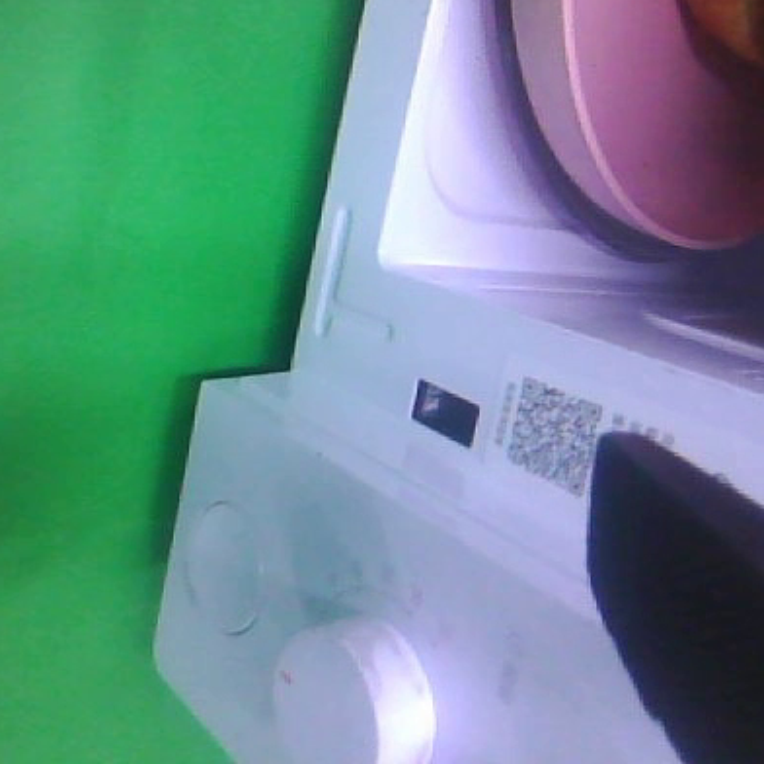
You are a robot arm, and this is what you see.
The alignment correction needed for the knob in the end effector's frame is 2.7 cm right and 9.2 cm down.
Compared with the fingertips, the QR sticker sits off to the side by 6.6 cm right.
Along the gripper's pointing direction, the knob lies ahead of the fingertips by 6.6 cm.
